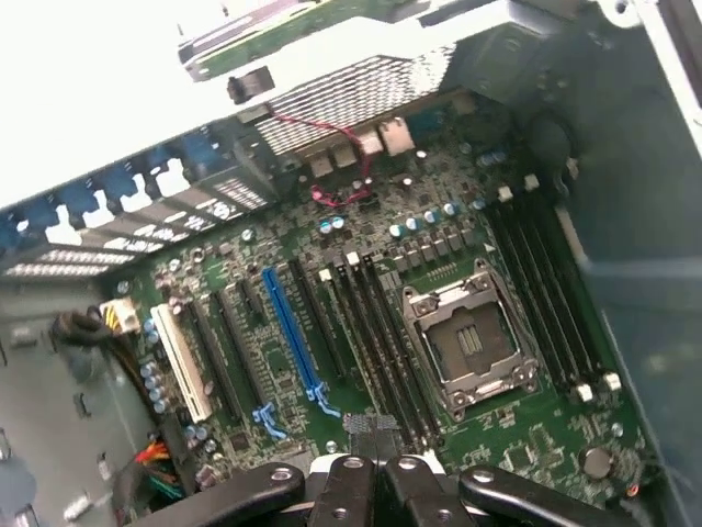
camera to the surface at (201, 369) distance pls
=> The distance from the camera to the surface at (201, 369) is 31.7 centimeters.
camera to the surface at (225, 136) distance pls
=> The distance from the camera to the surface at (225, 136) is 20.9 centimeters.
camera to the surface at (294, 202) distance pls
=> The distance from the camera to the surface at (294, 202) is 31.8 centimeters.
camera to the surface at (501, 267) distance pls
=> The distance from the camera to the surface at (501, 267) is 31.3 centimeters.
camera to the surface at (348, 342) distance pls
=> The distance from the camera to the surface at (348, 342) is 31.4 centimeters.
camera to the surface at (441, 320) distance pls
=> The distance from the camera to the surface at (441, 320) is 30.4 centimeters.
